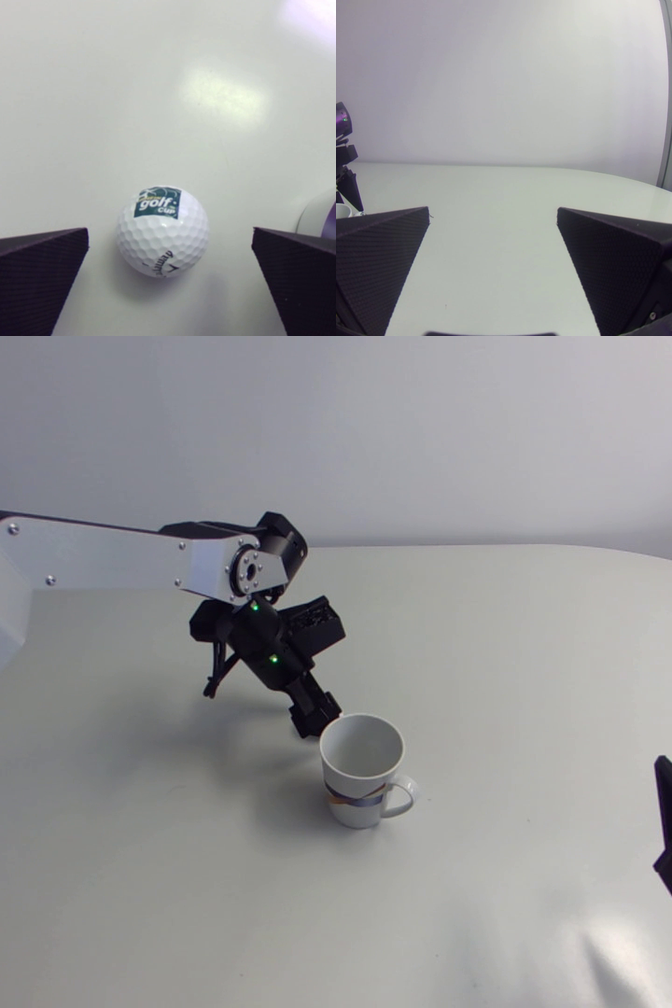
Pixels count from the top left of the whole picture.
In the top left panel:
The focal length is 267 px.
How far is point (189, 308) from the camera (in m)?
0.133
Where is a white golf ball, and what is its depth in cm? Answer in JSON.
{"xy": [162, 231], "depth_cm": 10.4}
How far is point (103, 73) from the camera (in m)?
0.169
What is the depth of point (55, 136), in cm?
15.6
